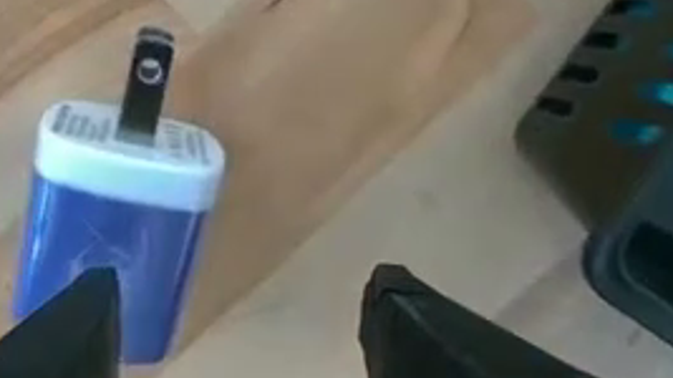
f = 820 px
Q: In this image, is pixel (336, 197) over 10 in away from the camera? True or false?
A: False
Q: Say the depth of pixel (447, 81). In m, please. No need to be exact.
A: Approximately 0.16 m.
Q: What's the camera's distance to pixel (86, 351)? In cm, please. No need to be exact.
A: I'd say 8 cm.
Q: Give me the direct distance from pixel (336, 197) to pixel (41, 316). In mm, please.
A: That's roughly 83 mm.
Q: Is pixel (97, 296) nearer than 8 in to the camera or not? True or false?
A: True
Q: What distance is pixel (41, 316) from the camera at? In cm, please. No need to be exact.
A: It's about 8 cm away.
